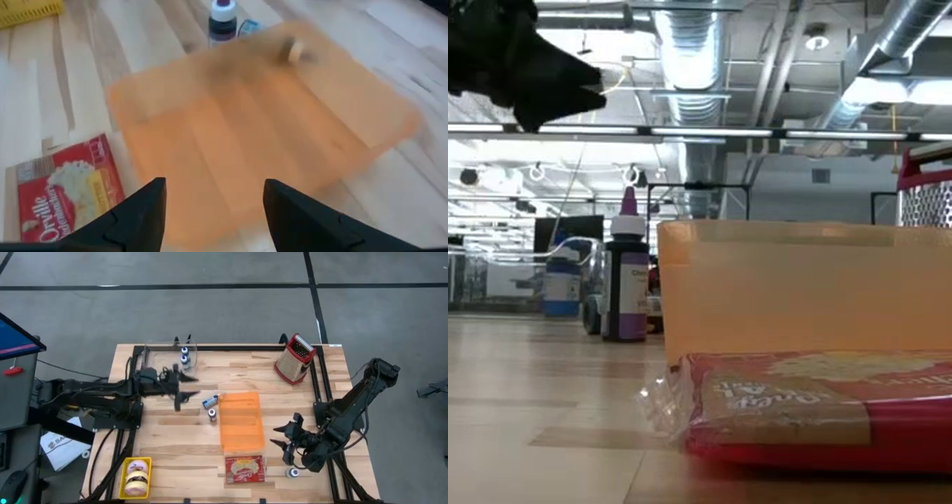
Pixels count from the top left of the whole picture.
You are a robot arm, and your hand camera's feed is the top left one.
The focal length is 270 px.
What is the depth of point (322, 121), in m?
0.32
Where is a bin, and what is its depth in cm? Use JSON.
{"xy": [216, 217], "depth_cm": 26.7}
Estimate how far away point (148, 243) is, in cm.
7.9
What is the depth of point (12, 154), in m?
0.32
